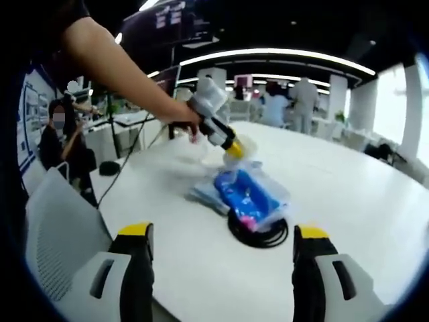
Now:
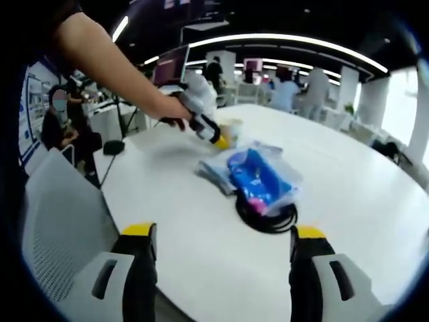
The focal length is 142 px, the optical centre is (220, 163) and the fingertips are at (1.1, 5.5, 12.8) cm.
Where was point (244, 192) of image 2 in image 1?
[236, 211]
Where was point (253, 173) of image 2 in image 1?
[244, 192]
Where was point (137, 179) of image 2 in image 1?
[134, 200]
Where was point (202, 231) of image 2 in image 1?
[197, 249]
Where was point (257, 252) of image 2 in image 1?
[250, 266]
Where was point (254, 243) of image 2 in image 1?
[246, 258]
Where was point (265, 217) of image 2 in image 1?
[256, 233]
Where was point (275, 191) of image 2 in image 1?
[264, 208]
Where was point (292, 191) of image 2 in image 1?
[281, 208]
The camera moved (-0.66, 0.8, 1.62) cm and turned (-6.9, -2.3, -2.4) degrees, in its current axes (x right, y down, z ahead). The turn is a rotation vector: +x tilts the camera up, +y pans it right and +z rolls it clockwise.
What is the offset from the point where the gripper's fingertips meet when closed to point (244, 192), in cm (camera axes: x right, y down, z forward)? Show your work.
In image 1: (236, 211)
Lens distortion: small
With the camera's turn undone = (236, 211) rotated by (6.9, 2.3, 2.4) degrees = (240, 194)
Parallax in x = 240 − 244 = -4 px, too small to triangulate
Depth ≈ 23.8 cm
Right of the camera ≈ 4.2 cm
Down from the camera ≈ 5.0 cm
Offset = (right, down, depth) − fingertips = (4.2, 5.0, 23.8) − (1.1, 5.5, 12.8) = (3.1, -0.5, 11.0) cm
Between the fingers? no
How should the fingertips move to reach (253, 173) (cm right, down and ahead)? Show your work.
In image 1: (244, 192)
Lens distortion: small
With the camera's turn undone = (244, 192) rotated by (6.9, 2.3, 2.4) degrees = (249, 176)
Parallax in x = 249 − 253 = -4 px, too small to triangulate
Depth ≈ 27.2 cm
Right of the camera = (x − centre x) × depth / focal length = (253 − 220) × 27.2 / 142 = 6.3 cm
Down from the camera = (y − centre y) × depth / focal length = (173 − 163) × 27.2 / 142 = 1.9 cm
Offset = (right, down, depth) − fingertips = (6.3, 1.9, 27.2) − (1.1, 5.5, 12.8) = (5.2, -3.6, 14.4) cm
Between the fingers? no
